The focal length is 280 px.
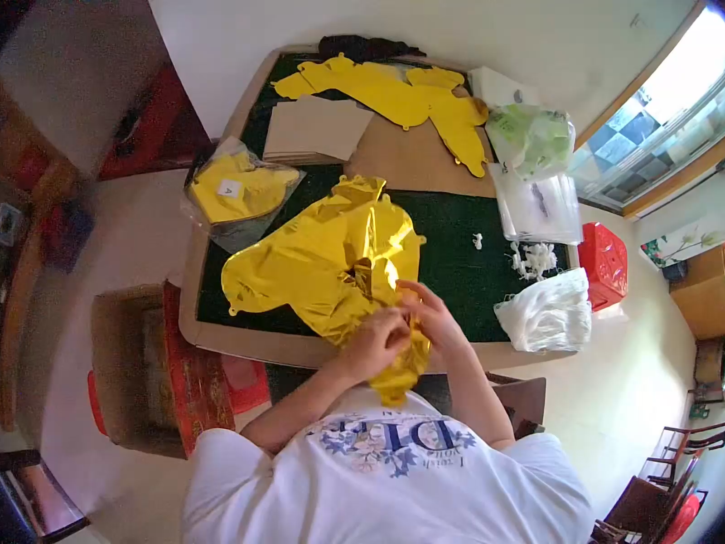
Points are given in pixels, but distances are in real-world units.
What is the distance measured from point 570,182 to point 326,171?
688 mm

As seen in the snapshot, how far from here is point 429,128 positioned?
0.63m

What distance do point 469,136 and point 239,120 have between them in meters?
0.61

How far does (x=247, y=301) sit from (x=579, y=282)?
2.447ft

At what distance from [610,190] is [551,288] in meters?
2.30

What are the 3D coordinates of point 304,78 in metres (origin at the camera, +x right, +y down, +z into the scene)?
(-0.169, -0.548, 0.639)

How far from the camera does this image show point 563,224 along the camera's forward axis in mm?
575

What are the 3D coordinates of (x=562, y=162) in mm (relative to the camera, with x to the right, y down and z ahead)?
(528, -289, 555)

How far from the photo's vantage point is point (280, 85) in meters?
0.63

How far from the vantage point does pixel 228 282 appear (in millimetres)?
442

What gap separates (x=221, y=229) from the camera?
507 mm

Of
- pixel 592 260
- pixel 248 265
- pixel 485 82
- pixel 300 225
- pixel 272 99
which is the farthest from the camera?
pixel 592 260

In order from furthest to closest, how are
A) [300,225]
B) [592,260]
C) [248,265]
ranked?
[592,260]
[300,225]
[248,265]

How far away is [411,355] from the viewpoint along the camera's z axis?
1.413 feet

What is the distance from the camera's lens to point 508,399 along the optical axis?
802 mm

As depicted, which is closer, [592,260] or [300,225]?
[300,225]

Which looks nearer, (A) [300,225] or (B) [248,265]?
(B) [248,265]

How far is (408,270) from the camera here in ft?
1.62

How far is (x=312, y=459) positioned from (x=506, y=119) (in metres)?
0.85

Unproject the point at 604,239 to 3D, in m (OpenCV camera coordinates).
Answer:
(1.106, -0.146, 0.906)

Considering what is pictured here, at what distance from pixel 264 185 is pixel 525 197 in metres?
0.62

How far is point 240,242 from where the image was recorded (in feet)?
1.69

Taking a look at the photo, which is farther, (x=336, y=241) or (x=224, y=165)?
(x=224, y=165)
